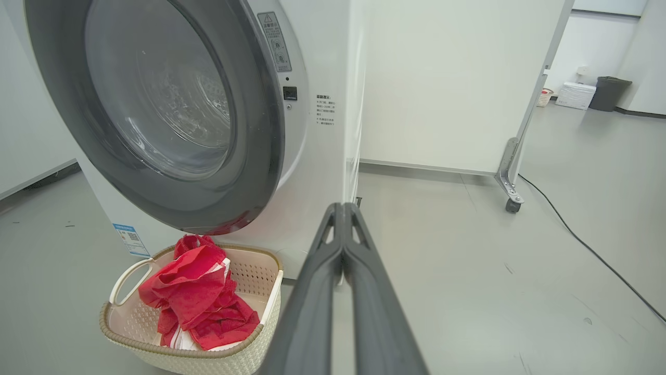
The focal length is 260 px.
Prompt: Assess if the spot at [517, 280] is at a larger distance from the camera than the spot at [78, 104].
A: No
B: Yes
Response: B

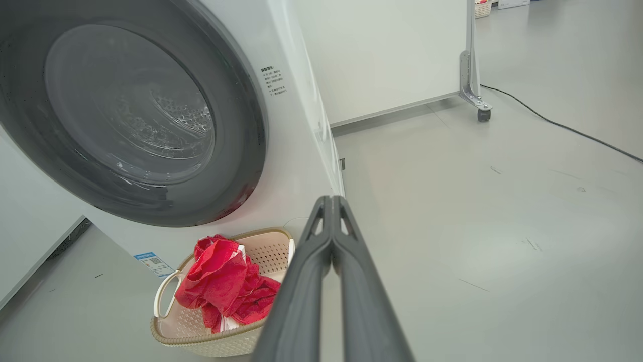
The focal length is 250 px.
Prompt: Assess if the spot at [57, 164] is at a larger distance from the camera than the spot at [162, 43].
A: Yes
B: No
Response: A

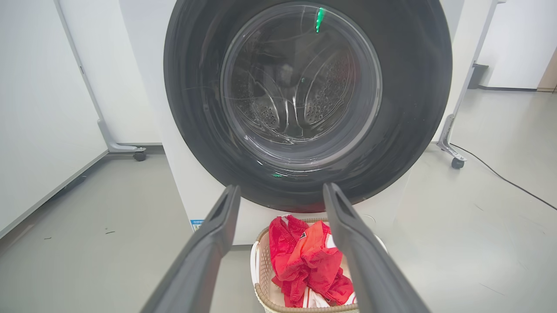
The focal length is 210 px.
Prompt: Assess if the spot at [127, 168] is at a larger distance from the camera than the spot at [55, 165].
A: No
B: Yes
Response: B

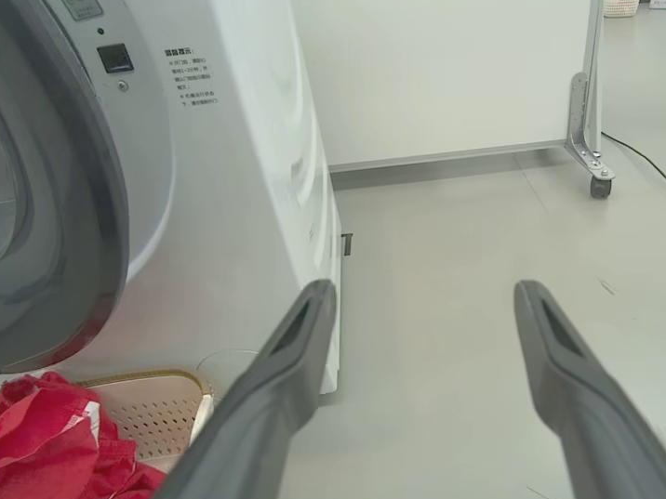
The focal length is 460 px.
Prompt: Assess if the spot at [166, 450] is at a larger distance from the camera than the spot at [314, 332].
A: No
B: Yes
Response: B

